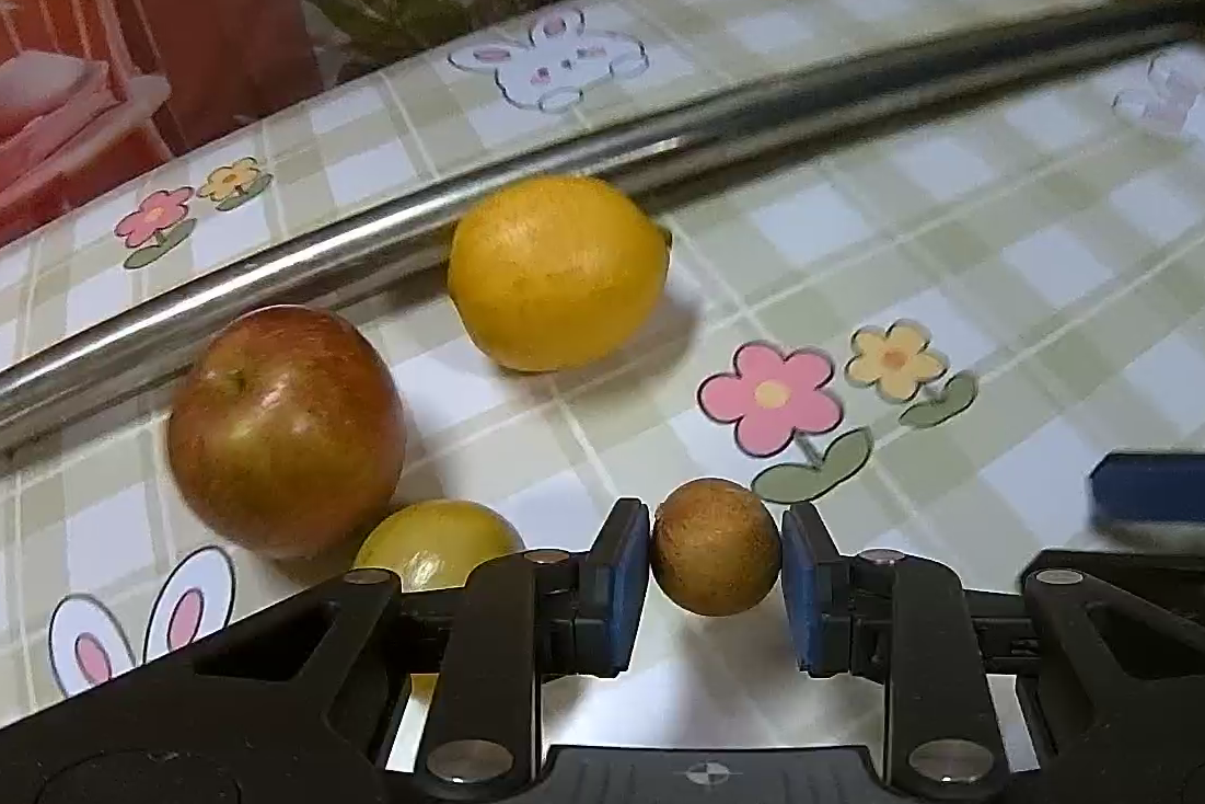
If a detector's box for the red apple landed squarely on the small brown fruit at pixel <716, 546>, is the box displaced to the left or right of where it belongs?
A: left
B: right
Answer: B
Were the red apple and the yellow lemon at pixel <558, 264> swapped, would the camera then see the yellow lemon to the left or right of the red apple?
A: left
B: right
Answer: A
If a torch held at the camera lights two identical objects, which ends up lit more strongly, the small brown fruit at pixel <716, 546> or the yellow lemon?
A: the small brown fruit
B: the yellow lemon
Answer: A
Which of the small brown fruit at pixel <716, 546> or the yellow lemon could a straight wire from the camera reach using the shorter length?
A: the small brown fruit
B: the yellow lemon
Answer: A
